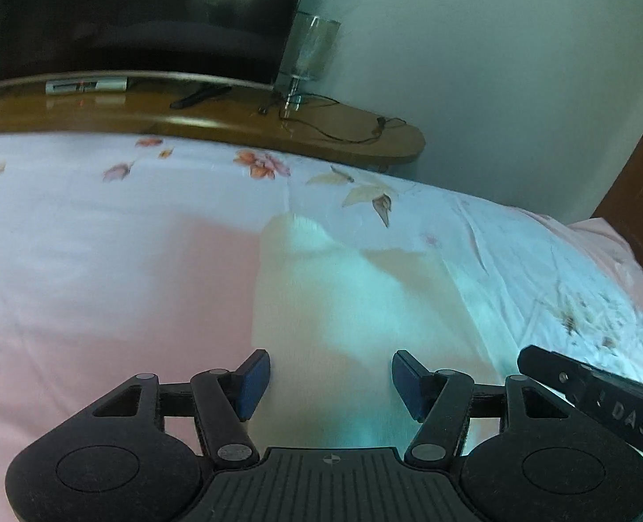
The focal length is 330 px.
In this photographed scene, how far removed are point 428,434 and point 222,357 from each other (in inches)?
6.01

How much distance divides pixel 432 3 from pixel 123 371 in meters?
1.177

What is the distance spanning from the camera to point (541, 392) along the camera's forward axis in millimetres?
76

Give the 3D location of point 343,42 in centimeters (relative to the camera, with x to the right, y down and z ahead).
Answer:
(6.1, -68.1, 86.3)

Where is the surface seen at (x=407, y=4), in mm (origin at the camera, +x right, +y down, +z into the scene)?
(259, -811, 779)

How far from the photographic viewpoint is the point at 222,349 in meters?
0.195

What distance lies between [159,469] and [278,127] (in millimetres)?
737

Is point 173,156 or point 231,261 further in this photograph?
point 173,156

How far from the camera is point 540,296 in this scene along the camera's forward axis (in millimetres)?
357

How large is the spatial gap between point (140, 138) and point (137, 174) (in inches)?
3.72

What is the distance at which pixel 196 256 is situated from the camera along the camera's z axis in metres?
0.245

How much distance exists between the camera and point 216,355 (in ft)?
0.623

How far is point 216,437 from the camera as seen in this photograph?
65 mm

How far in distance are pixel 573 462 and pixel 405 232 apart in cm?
32.9

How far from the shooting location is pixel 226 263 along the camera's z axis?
24.9 centimetres

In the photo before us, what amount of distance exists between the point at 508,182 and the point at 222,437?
1.503 meters

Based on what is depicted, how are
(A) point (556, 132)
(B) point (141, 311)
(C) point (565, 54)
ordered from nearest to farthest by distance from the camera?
(B) point (141, 311) < (C) point (565, 54) < (A) point (556, 132)

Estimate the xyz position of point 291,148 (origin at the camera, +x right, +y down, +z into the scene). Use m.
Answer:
(-0.065, -0.241, 0.676)

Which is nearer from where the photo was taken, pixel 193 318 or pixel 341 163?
pixel 193 318

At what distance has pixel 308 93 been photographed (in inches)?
35.98

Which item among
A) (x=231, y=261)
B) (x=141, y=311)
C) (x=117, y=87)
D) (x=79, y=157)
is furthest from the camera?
(x=117, y=87)

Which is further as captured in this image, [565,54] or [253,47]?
[565,54]

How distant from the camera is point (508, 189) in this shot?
128.0 cm
